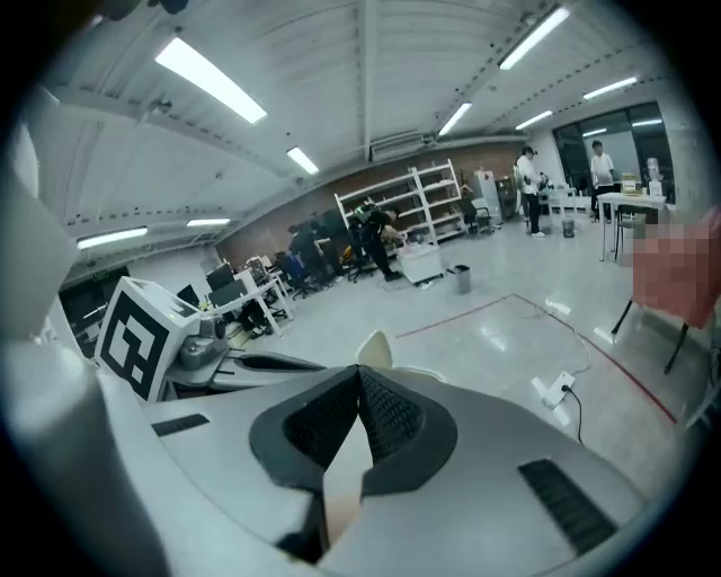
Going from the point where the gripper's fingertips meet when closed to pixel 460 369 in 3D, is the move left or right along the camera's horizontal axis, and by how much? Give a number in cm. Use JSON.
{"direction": "right", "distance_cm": 63.5}

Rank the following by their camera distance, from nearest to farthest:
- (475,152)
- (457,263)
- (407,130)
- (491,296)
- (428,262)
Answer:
(491,296), (428,262), (457,263), (407,130), (475,152)

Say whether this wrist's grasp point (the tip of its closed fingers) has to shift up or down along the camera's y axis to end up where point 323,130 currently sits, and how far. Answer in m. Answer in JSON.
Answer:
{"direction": "up", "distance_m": 2.635}

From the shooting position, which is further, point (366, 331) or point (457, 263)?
point (457, 263)

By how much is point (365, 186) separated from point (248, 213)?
346.0 centimetres

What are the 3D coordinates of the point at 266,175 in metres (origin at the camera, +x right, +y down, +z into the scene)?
(-1.940, -2.249, 2.878)

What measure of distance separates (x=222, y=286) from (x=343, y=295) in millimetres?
1932

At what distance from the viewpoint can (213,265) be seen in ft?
14.521

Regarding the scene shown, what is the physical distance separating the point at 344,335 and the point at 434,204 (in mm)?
3671

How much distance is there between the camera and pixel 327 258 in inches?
151.68

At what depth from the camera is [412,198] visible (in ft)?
13.381

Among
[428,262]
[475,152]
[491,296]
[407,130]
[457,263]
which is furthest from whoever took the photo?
[475,152]

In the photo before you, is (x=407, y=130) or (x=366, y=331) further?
(x=407, y=130)

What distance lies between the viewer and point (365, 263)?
11.204 feet

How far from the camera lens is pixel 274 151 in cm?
228.1

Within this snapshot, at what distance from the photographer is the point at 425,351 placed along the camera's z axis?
3.914 ft

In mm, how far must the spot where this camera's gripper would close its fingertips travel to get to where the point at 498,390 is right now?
1079

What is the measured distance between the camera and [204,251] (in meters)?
4.146

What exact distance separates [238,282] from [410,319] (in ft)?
7.262

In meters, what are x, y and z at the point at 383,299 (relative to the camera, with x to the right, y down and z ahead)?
(0.307, 0.197, 2.280)

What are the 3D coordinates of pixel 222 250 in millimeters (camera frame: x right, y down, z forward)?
(-4571, -1121, 4660)

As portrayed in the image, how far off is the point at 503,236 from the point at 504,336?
117.00 inches

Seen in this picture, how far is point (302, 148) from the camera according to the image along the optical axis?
2.540m

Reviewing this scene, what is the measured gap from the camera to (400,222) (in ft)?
13.778

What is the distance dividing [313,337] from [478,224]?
3967 mm

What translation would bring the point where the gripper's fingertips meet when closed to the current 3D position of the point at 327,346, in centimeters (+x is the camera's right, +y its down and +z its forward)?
(-34.5, 59.4, 159.5)

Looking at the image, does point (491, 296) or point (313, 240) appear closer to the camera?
point (491, 296)
